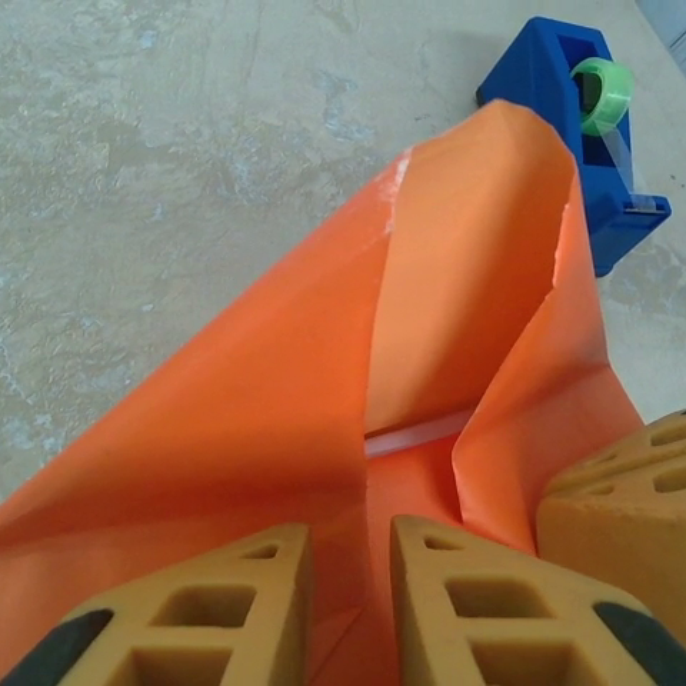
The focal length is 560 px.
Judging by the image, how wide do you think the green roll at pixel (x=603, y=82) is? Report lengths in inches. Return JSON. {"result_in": 1.2}
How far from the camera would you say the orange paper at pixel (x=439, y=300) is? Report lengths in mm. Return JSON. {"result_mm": 86}
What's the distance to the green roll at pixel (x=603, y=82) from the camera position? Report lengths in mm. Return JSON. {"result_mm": 325}
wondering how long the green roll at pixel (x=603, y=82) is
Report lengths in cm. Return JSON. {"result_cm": 4.4}
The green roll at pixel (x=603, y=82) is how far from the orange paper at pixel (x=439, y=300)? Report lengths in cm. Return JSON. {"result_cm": 31.2}
